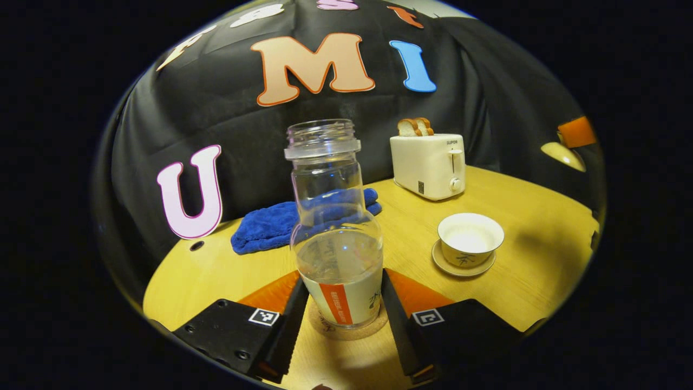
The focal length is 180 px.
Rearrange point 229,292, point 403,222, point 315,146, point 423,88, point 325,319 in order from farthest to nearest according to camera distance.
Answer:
point 423,88, point 403,222, point 229,292, point 325,319, point 315,146

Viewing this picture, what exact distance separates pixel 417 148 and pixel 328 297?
0.36 m

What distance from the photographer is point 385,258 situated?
0.738 ft

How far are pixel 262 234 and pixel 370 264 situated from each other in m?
0.28

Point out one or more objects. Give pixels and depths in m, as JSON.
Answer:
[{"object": "coaster", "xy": [346, 327], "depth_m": 0.115}]

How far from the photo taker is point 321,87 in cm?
39.0

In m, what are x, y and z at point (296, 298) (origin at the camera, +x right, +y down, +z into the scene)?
(-0.032, 0.074, 0.091)

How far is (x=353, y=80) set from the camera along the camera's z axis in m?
0.40

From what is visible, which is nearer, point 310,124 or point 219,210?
point 310,124

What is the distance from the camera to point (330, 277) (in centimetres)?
8.8

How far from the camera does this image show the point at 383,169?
57.6 cm

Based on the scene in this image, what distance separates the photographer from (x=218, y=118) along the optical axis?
13.40 inches

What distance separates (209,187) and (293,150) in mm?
474

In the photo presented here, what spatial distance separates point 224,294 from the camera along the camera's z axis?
181 mm

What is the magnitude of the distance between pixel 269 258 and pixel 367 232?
25.8cm

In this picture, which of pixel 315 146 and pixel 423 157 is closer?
pixel 315 146

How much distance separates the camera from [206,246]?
13.09 inches

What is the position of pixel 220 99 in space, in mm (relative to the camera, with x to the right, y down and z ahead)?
(-357, -313, 316)
